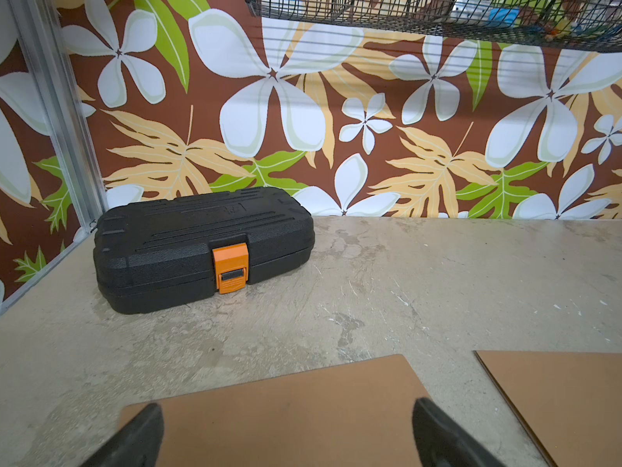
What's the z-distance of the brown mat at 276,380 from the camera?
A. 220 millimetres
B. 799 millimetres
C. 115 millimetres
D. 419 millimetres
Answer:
A
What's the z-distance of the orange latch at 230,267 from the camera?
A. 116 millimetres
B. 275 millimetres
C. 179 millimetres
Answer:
B
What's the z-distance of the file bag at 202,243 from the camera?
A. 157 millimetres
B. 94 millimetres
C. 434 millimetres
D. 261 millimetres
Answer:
D
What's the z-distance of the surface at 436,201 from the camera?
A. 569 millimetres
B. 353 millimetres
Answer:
A
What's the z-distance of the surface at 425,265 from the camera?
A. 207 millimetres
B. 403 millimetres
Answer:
B
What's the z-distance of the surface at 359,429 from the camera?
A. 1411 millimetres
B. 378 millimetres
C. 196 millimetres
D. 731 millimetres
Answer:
C
